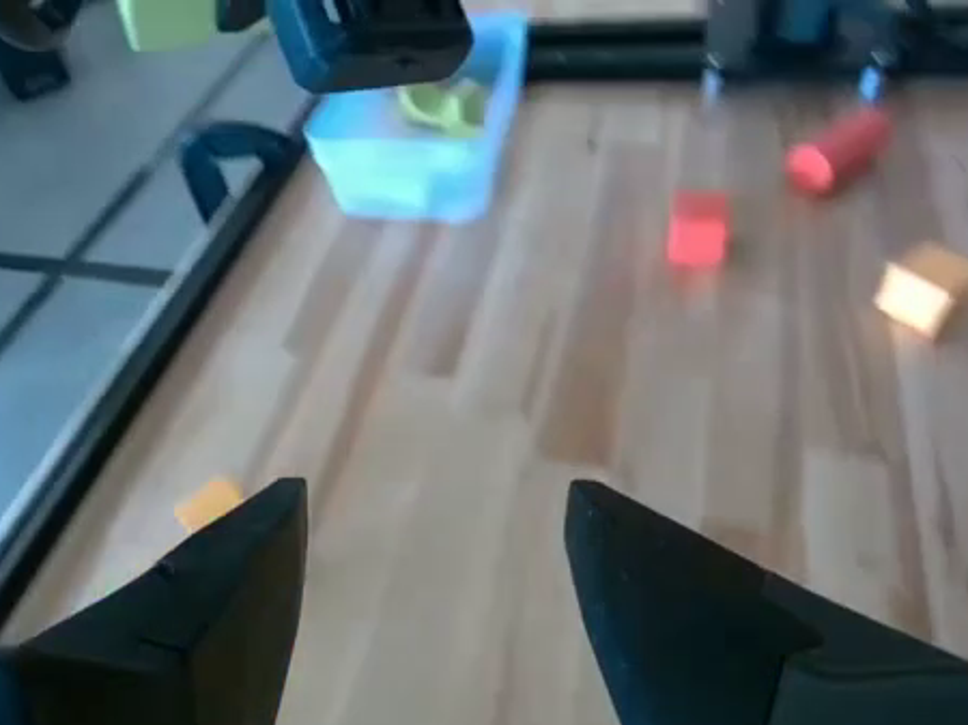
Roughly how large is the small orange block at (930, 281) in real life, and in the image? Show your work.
Real size ≈ 4.1 cm
Endpoints: (908, 324), (947, 250)
Size in the image = √((947 - 908)² + (324 - 250)²) = 84 px
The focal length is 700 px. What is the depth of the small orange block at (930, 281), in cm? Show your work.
Distance from the camera = focal length × real size / size in the image = 700 × 4.1 / 84 = 34.2 cm
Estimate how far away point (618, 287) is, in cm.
42.3
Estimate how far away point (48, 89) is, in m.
2.945
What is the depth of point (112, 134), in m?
2.585
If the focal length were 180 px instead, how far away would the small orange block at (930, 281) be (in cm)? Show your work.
Distance from the camera = focal length × real size / size in the image = 180 × 4.1 / 84 = 8.8 cm
